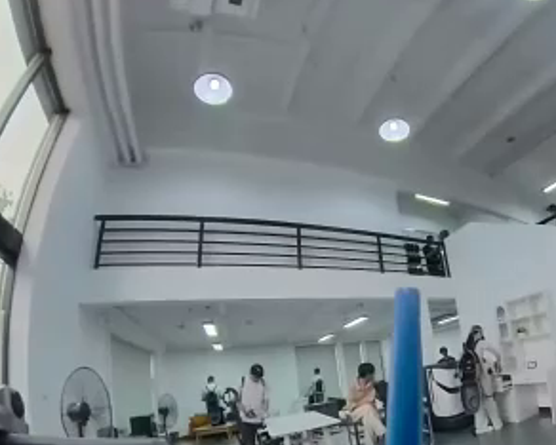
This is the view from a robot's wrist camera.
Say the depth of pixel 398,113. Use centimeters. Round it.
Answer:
Roughly 515 centimeters.
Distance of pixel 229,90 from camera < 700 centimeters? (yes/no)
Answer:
Yes
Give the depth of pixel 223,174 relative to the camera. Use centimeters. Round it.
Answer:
It's 514 centimeters away.
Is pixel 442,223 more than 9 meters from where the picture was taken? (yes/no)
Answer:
No
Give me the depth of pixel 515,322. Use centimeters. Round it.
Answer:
It's roughly 284 centimeters from the lens.
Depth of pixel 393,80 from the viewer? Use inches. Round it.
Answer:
Approximately 184 inches.
